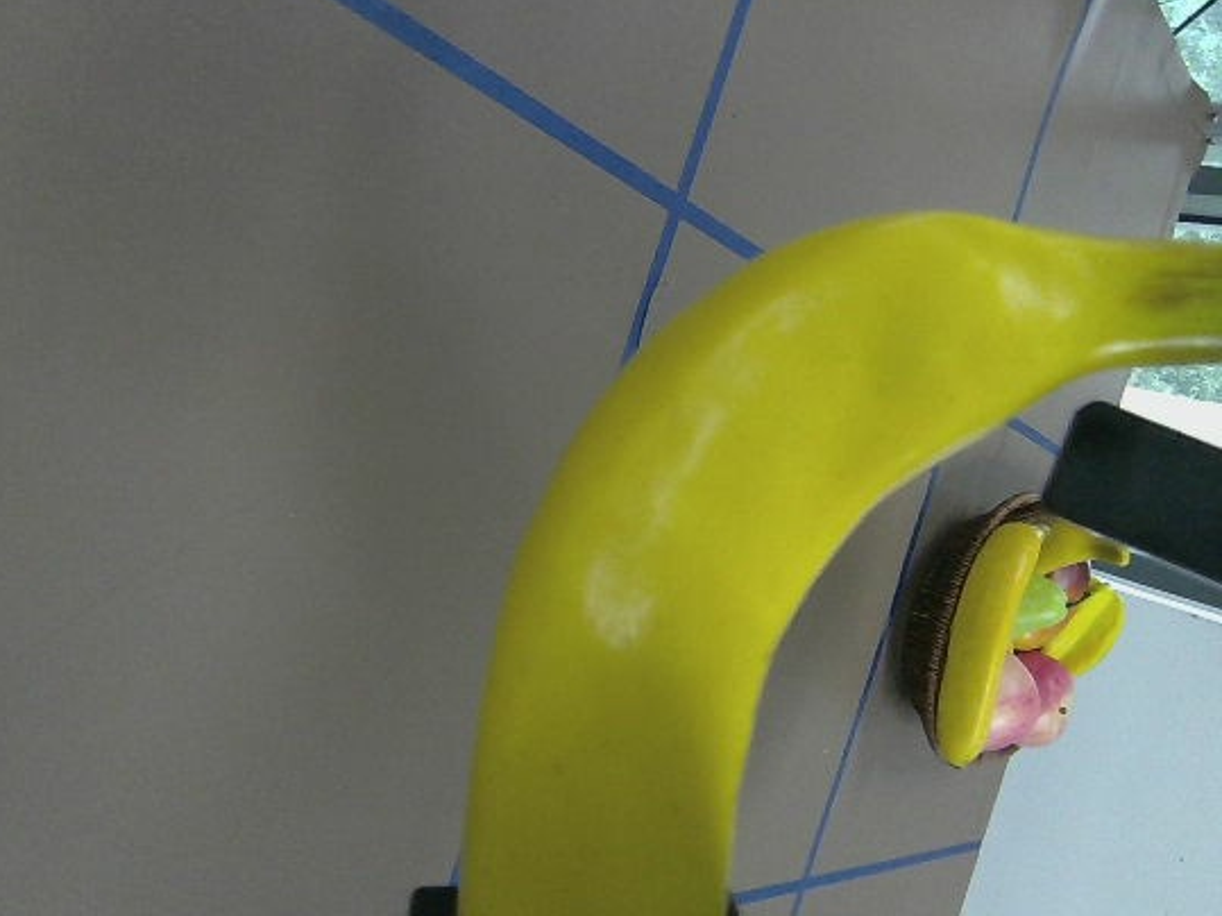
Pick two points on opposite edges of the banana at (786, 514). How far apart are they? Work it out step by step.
Physical size ≈ 12.2 cm
Edges: (462, 876), (1041, 231)
Apparent size = sqrt((1041 - 462)^2 + (876 - 231)^2) = 867 px
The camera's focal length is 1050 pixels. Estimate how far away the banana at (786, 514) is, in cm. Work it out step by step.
Depth = focal length * physical size / apparent size = 1050 * 12.2 / 867 = 14.8 cm
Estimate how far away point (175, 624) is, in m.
0.374
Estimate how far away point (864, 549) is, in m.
0.722
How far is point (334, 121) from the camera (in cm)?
37.3
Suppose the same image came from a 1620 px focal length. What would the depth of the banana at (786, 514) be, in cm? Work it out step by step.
Depth = focal length * physical size / apparent size = 1620 * 12.2 / 867 = 22.8 cm
